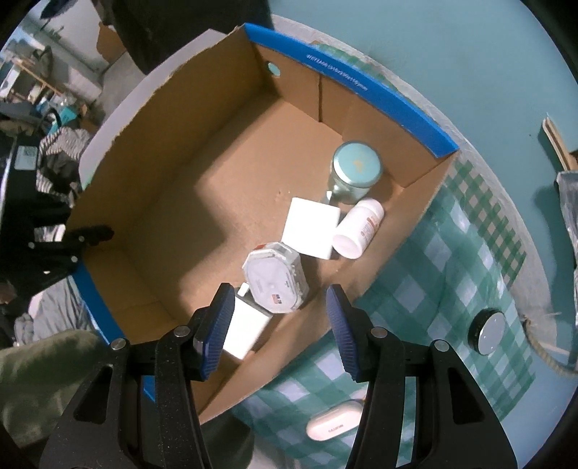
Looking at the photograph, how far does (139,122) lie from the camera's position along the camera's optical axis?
15.6 centimetres

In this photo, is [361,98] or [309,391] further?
[309,391]

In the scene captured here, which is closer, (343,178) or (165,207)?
(343,178)

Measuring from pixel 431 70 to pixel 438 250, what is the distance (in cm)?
56.5

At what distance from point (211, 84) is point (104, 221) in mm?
192

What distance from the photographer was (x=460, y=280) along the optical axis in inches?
7.82

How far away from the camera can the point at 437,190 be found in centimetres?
11.3

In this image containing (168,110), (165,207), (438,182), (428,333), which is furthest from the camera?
(165,207)

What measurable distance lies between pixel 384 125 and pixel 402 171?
0.057m

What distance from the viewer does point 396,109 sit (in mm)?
129

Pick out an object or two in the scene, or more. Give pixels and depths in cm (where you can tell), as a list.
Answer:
- octagonal white box (276, 276): 19.2 cm
- green tin (355, 169): 16.6 cm
- cardboard box (151, 202): 24.9 cm
- white pill bottle (357, 229): 17.9 cm
- cloth (452, 267): 20.2 cm
- white earbud case (333, 425)

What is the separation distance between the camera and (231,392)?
0.143 metres

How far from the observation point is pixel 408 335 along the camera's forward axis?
203 mm

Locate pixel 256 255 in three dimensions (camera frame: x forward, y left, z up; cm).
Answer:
(19.3, 2.0, -2.0)

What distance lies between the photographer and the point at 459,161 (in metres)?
0.498

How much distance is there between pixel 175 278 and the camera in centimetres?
24.3

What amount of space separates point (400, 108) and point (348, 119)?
72 millimetres

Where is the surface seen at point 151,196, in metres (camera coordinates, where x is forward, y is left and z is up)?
(0.243, 0.160, 0.046)
